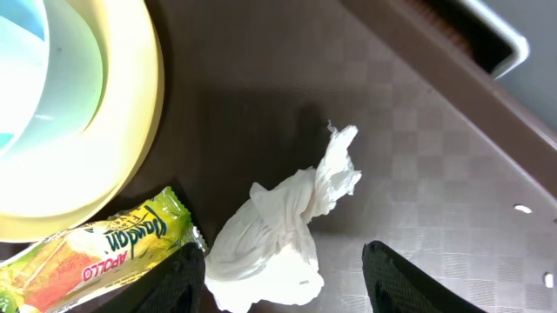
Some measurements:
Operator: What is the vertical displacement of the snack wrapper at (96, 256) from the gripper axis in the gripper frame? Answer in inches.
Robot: down: 2.3 inches
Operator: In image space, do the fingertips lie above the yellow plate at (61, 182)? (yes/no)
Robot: no
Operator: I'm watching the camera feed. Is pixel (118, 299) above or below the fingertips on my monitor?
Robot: below
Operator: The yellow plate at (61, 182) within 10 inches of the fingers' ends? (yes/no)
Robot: yes
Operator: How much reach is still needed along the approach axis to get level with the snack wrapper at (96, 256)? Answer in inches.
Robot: 2.2 inches
